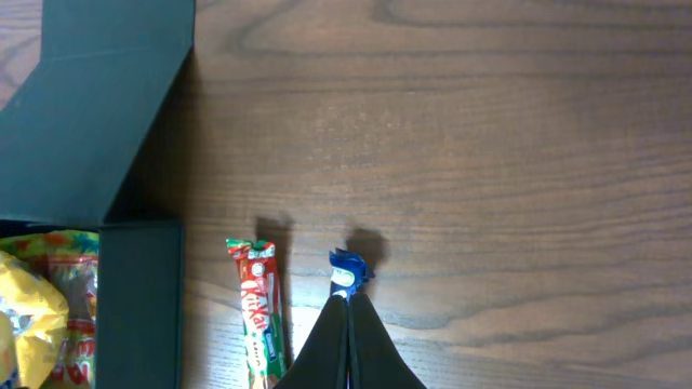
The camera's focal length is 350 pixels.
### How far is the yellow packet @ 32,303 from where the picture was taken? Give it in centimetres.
28.8 centimeters

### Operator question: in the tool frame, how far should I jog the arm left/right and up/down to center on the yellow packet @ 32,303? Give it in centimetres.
Left: 25.8 centimeters, down: 13.2 centimeters

